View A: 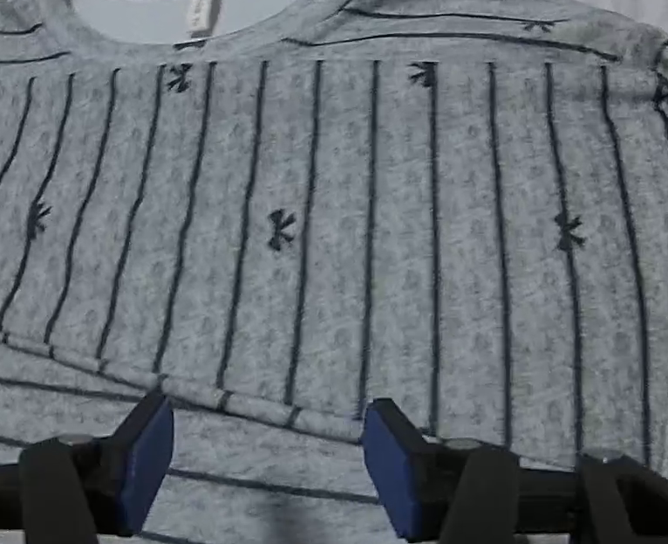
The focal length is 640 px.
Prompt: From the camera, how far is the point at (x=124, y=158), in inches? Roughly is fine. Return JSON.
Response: {"estimate_in": 12}

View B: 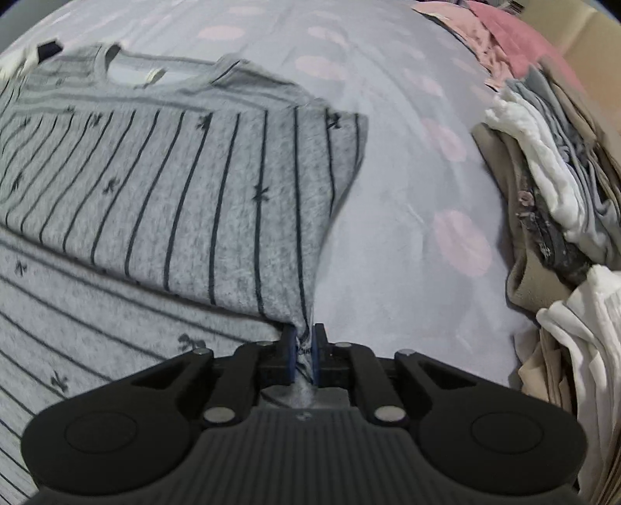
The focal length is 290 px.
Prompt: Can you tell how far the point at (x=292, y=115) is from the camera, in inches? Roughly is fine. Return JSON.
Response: {"estimate_in": 9}

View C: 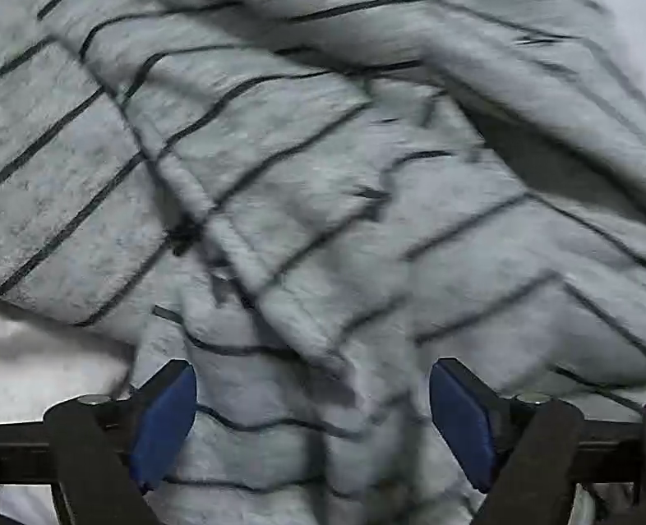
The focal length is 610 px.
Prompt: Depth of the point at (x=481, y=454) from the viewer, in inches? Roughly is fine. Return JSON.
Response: {"estimate_in": 4}

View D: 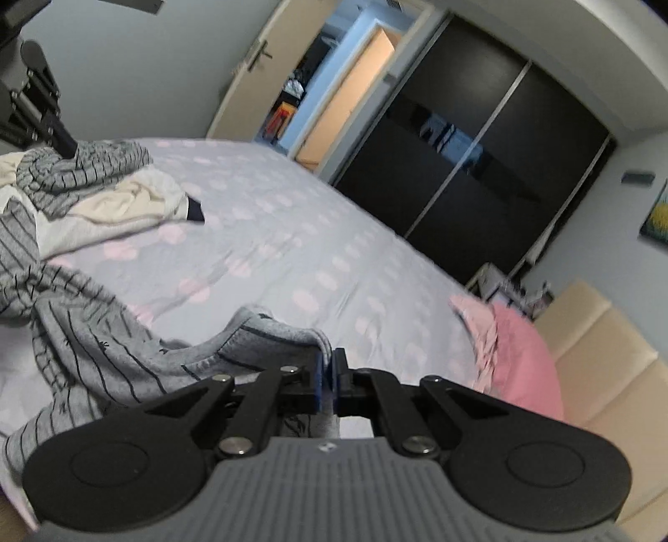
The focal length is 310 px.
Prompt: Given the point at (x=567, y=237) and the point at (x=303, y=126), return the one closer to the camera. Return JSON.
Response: {"estimate": "point at (x=567, y=237)"}

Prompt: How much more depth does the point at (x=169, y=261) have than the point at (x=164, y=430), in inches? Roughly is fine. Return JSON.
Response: {"estimate_in": 22}

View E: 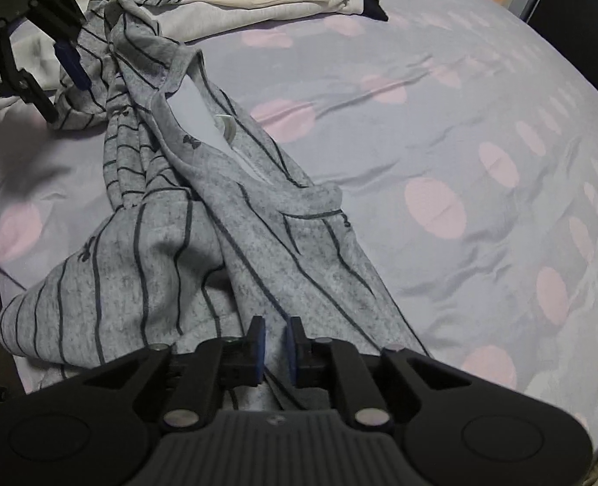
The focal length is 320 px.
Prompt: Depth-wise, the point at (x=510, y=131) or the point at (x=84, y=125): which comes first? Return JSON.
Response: {"estimate": "point at (x=84, y=125)"}

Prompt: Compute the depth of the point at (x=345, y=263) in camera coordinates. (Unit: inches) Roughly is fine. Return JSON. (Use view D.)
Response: {"estimate_in": 42}

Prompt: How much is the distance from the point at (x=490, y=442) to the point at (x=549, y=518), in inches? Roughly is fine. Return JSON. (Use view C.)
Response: {"estimate_in": 1}

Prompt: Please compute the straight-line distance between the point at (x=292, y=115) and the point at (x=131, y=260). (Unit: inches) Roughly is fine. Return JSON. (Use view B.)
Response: {"estimate_in": 7}

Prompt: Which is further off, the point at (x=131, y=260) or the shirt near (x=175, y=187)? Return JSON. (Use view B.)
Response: {"estimate": "shirt near (x=175, y=187)"}

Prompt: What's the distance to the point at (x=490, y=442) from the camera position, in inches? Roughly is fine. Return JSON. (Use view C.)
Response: {"estimate_in": 4}

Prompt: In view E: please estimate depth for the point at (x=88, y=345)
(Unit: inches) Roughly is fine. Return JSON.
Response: {"estimate_in": 6}

